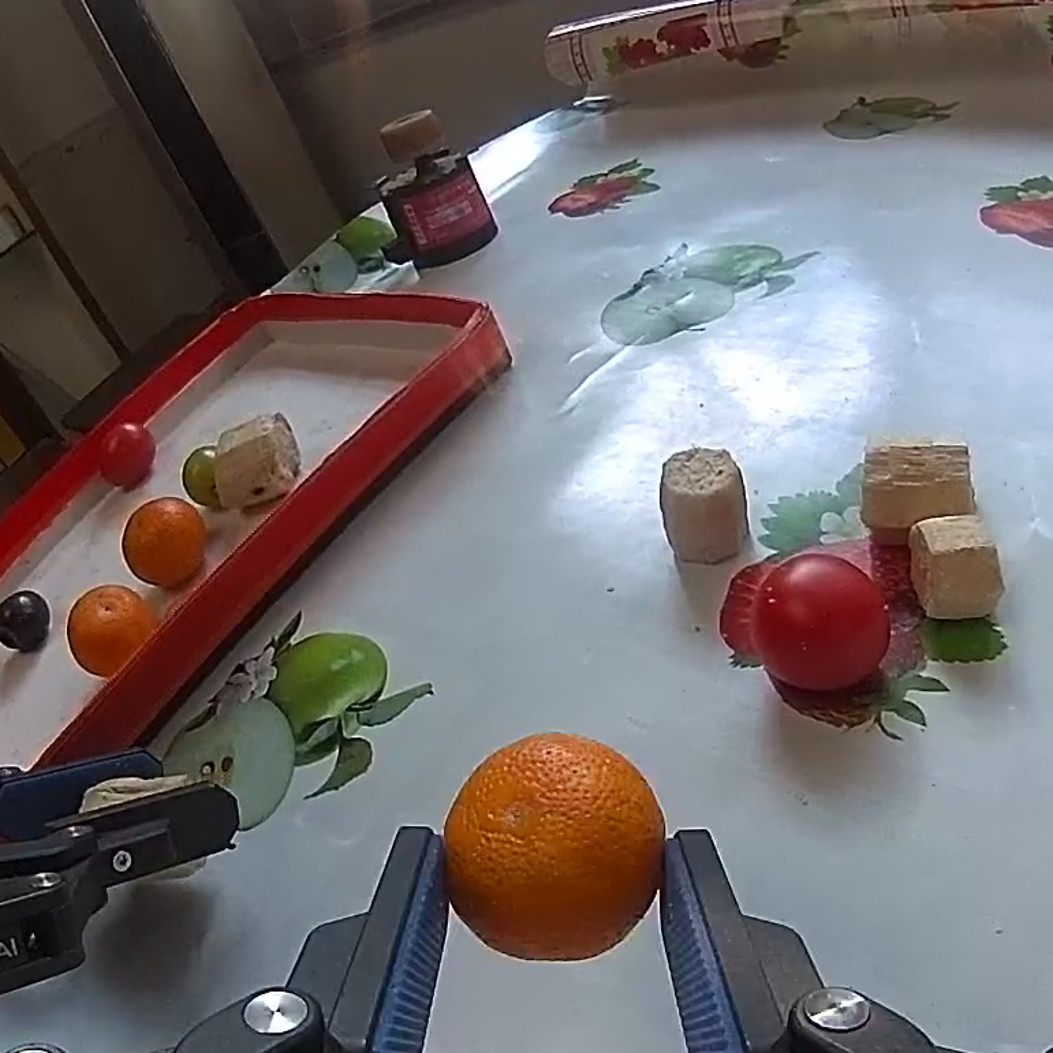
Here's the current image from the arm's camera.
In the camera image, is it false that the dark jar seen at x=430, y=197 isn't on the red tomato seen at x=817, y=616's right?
no
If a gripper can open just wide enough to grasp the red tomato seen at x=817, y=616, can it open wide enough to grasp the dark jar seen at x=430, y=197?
no
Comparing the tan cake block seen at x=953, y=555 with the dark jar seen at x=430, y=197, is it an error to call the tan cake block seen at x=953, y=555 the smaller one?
no
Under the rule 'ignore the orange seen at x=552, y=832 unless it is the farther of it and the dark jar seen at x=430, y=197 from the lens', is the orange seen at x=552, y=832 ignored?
yes
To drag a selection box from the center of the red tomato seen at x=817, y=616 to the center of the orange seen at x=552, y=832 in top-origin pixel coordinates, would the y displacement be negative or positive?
positive
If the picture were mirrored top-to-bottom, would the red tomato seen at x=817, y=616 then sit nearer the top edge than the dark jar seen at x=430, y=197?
yes
